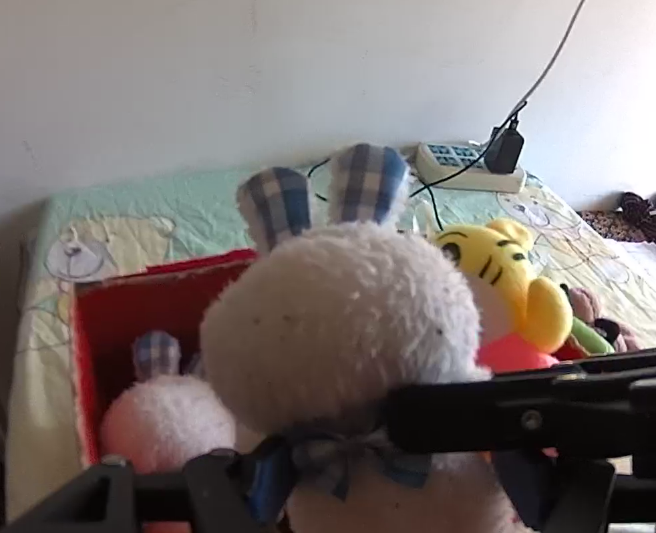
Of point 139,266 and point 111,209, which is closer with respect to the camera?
point 139,266

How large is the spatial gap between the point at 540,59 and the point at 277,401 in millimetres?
799

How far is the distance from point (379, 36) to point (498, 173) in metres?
0.27

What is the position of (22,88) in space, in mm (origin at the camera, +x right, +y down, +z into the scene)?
(-372, -216, 484)

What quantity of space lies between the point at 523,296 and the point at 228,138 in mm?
479

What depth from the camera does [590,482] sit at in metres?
0.08

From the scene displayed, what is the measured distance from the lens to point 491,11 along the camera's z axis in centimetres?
64.2

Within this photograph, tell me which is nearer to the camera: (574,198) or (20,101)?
(20,101)

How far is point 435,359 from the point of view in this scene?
12.0cm

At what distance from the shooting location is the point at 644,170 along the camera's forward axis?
3.286 ft

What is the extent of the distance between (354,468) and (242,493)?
0.136ft

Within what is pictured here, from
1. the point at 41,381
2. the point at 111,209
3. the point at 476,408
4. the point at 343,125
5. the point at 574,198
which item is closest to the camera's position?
the point at 476,408

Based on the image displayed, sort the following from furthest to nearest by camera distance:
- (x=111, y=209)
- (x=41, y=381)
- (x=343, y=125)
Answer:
(x=343, y=125) > (x=111, y=209) > (x=41, y=381)

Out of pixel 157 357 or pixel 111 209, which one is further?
pixel 111 209

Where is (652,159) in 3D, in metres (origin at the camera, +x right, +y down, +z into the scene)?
(0.761, -0.277, 0.987)

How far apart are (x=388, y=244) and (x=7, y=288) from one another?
69.6 centimetres

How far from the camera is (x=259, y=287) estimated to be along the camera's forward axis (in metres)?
0.13

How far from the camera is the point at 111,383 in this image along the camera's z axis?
0.31 m

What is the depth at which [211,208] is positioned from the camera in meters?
0.58

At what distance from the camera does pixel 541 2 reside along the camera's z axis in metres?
0.65

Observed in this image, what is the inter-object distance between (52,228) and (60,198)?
68 millimetres

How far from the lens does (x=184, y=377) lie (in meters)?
0.26

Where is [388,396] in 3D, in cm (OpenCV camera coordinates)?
(1.4, 3.1, 11.6)
